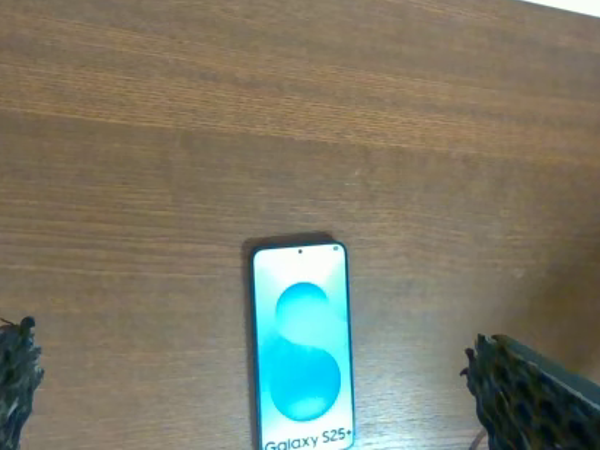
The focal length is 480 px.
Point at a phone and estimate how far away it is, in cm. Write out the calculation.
Location: (299, 273)
Edges: (257, 348), (350, 345)
Size in pixels = sqrt((350 - 257)**2 + (348 - 345)**2) = 93 px
Real size ~ 7.2 cm
Depth = focal length * real size / size in pixels = 480 * 7.2 / 93 = 37.2 cm
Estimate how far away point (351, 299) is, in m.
0.372
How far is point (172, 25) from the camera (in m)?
0.340
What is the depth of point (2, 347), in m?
0.083
